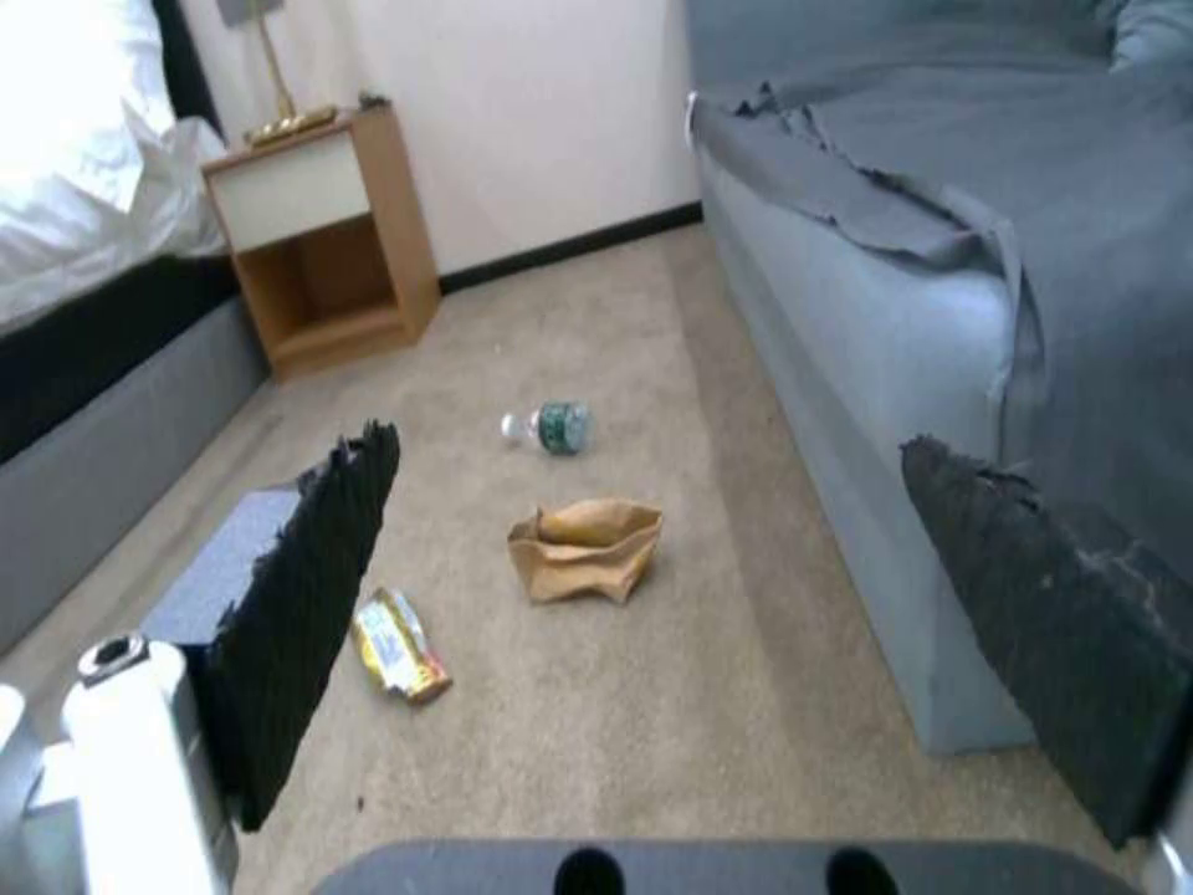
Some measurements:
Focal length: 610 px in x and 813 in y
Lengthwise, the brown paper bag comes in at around 17.0 cm.
